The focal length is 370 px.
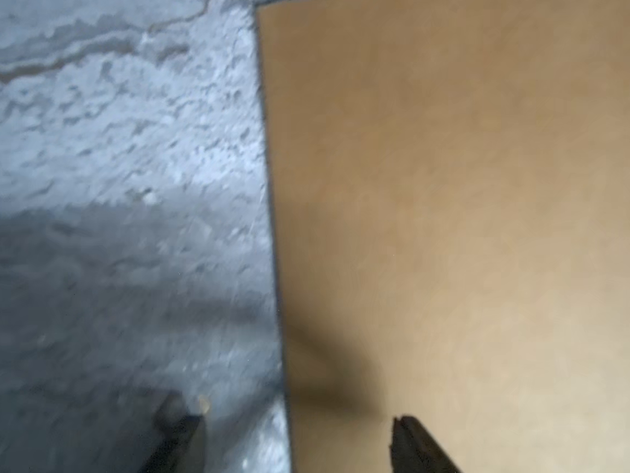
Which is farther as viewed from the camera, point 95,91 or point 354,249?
point 354,249

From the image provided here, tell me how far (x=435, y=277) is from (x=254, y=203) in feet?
0.19

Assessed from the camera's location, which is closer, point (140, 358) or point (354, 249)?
point (140, 358)

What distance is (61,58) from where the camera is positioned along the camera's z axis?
0.08 metres

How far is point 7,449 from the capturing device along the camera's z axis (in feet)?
0.25

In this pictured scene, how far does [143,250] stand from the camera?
9.2 centimetres

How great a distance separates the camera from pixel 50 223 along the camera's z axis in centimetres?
8.1

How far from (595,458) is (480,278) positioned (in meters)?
0.05

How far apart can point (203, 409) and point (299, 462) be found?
35 mm

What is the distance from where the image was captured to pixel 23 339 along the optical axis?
78mm

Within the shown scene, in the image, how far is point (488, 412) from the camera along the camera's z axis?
0.11 metres

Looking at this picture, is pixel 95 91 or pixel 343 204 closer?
pixel 95 91

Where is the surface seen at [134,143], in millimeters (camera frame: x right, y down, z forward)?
(-46, -22, 92)

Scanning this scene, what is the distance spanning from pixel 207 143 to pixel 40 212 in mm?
43

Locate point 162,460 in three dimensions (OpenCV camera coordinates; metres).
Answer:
(-0.033, 0.044, 0.077)

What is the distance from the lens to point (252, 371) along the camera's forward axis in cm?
10.6

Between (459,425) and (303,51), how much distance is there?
11.5 cm

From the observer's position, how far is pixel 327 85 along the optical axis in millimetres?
109

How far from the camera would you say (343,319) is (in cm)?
11.5

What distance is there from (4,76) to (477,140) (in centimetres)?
11.9

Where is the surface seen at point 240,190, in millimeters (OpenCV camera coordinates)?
(-22, -13, 107)
